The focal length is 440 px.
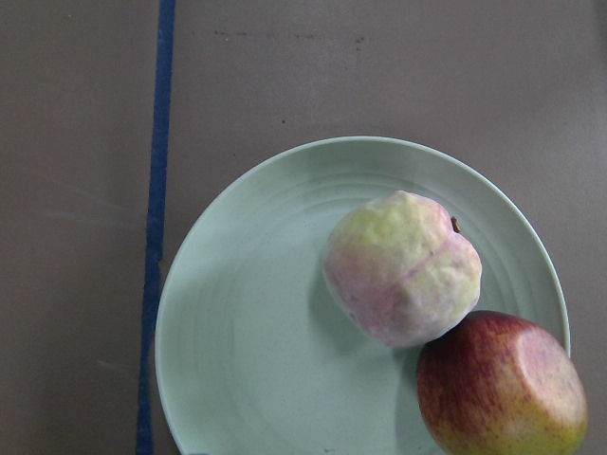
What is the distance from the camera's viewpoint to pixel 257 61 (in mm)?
284

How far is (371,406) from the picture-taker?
0.848 feet

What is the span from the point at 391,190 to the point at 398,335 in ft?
0.325

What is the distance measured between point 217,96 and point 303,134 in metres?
0.060

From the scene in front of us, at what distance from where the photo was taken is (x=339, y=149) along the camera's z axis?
257 millimetres

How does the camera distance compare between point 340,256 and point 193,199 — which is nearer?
point 340,256

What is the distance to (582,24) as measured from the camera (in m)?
0.304

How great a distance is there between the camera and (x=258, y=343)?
10.15 inches

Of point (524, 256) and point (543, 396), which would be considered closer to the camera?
point (543, 396)

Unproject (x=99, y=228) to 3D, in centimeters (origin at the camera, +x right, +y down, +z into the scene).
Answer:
(-12.5, 0.2, 26.6)

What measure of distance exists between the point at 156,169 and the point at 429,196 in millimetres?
170

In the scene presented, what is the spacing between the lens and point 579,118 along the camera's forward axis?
0.295 m

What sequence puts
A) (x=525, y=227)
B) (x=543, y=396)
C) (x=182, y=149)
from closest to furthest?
(x=543, y=396) < (x=525, y=227) < (x=182, y=149)

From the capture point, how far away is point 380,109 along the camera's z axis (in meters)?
0.286

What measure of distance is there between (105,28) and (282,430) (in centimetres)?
27.1

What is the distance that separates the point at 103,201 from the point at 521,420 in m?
0.251

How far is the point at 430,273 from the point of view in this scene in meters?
0.199

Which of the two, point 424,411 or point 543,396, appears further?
point 424,411

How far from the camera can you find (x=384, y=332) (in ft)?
0.680

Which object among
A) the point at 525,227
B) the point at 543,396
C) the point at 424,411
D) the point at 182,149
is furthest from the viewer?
the point at 182,149

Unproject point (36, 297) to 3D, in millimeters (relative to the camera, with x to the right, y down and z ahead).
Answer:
(-159, 42, 259)

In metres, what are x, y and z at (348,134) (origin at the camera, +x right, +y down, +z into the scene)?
(0.028, -0.059, 0.283)

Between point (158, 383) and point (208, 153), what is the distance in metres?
0.137
